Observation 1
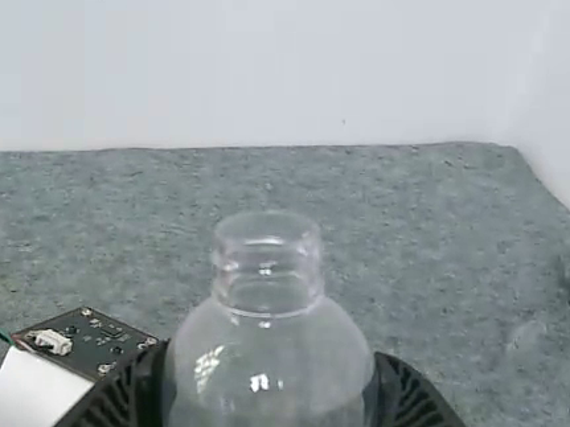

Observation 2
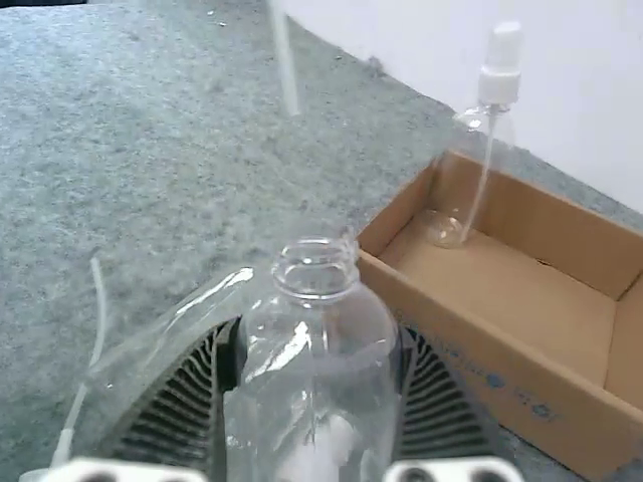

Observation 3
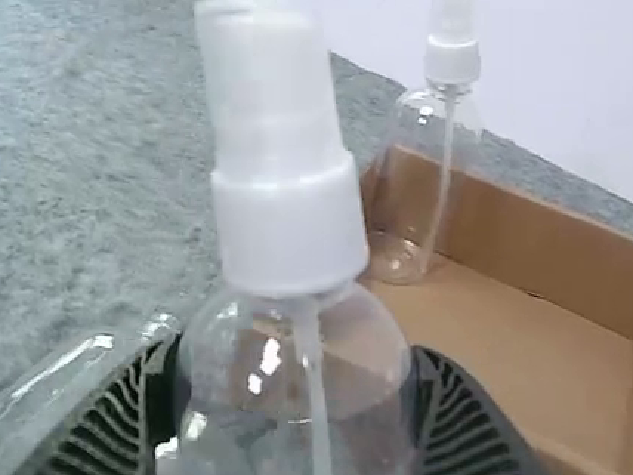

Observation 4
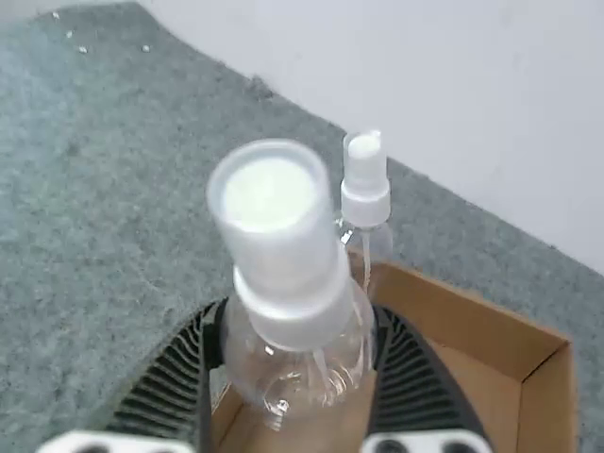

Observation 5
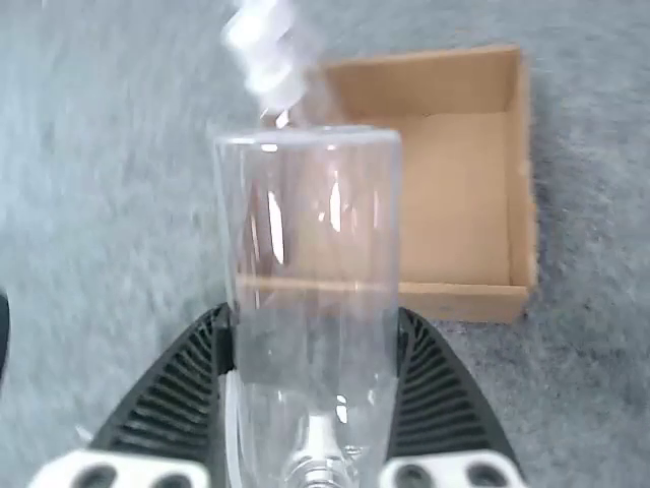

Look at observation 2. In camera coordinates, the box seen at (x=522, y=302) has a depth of thirty centimetres.
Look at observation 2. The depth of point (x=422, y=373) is eleven centimetres.
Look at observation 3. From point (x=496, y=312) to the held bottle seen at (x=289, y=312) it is twenty-six centimetres.
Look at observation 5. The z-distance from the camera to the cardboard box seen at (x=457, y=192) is thirty-one centimetres.
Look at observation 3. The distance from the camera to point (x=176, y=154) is forty-one centimetres.
